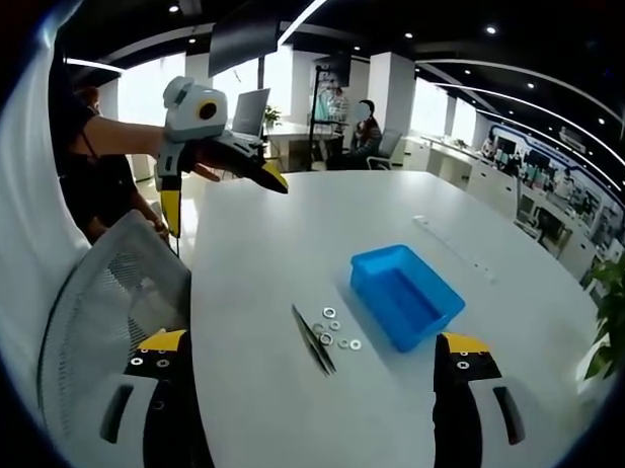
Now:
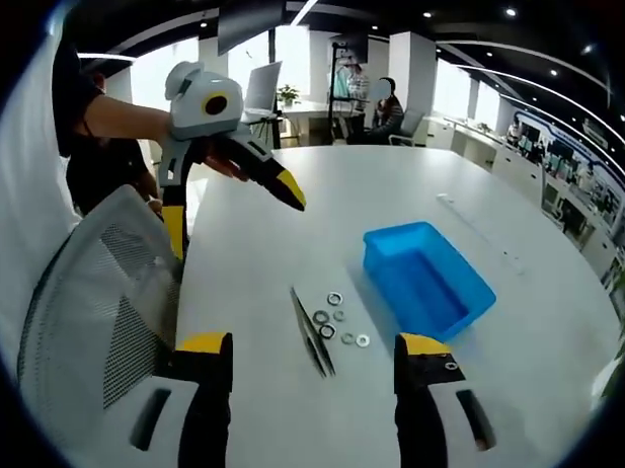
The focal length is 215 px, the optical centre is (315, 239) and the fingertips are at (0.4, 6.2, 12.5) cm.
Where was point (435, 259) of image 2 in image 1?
[411, 276]
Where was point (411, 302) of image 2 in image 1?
[393, 311]
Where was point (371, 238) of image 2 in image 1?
[357, 261]
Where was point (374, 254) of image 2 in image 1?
[359, 274]
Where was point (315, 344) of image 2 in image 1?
[318, 349]
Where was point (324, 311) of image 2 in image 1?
[321, 323]
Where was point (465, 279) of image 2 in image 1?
[437, 289]
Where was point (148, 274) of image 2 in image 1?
[159, 294]
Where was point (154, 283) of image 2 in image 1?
[165, 304]
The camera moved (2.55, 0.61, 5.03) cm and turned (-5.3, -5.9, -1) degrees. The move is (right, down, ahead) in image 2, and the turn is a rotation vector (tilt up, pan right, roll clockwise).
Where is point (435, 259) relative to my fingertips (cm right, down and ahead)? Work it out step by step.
Same point in image 1: (411, 276)
Lens distortion: too large to triangulate
Depth ≈ 29.1 cm
Right of the camera ≈ 18.3 cm
Down from the camera ≈ 3.1 cm
Offset = (right, down, depth) - fingertips = (18.3, 3.1, 29.1) - (0.4, 6.2, 12.5) = (17.9, -3.1, 16.6) cm
Is that point where the fingertips would close? no
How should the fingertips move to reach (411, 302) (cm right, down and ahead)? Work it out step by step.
Same point in image 1: (393, 311)
Lens distortion: small
With the camera's turn undone = (393, 311) rotated by (5.3, 5.9, 1) degrees = (415, 294)
Parallax in y = 294 - 302 = -8 px, too small to triangulate
Depth ≈ 19.9 cm
Right of the camera ≈ 9.9 cm
Down from the camera ≈ 6.5 cm
Offset = (right, down, depth) - fingertips = (9.9, 6.5, 19.9) - (0.4, 6.2, 12.5) = (9.5, 0.3, 7.4) cm
Is that point where the fingertips would close? no
